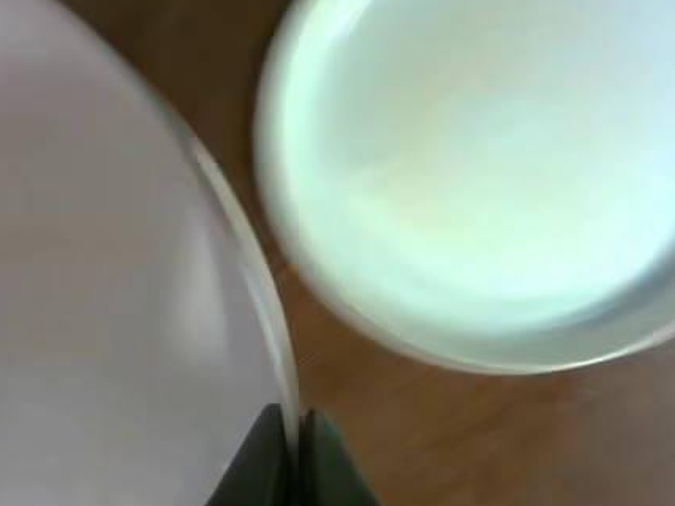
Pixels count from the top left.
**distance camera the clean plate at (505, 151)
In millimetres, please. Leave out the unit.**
210

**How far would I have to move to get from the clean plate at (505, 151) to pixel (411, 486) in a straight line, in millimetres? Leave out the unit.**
147

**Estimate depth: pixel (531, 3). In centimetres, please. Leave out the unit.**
20

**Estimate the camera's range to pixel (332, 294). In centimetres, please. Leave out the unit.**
23

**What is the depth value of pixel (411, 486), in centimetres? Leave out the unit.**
23

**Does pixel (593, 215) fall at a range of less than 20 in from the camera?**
yes

